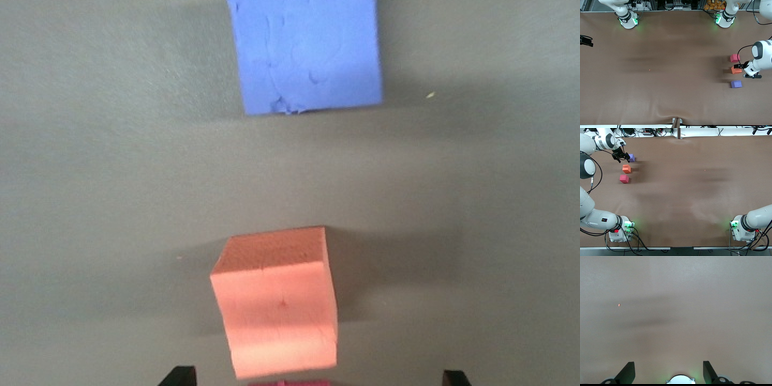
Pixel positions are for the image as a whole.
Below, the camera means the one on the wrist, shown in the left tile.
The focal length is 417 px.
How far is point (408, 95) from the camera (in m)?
0.242
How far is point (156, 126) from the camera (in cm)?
23.7
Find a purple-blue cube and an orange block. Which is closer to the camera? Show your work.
Purple-blue cube: at (304, 42), depth ≈ 17.5 cm
Orange block: at (278, 296), depth ≈ 21.6 cm
Compare the depths: 17.5 < 21.6
Closer: purple-blue cube
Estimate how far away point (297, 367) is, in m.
0.229
